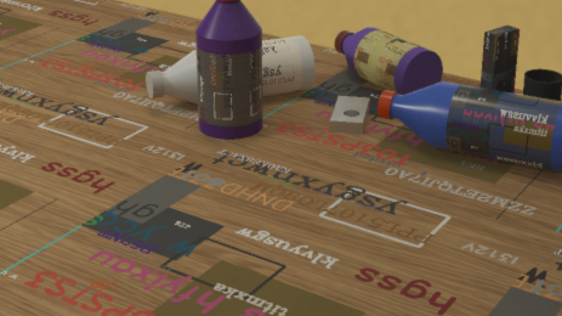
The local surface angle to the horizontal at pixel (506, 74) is 90°.
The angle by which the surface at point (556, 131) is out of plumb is 31°.
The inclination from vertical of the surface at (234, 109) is 0°.
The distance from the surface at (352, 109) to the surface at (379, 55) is 9.5 cm.
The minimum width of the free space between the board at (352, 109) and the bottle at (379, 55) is 3.4 cm.
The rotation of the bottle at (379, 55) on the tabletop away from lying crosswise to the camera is 55°.
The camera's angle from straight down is 64°.
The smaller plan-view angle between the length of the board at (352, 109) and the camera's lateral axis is 79°.
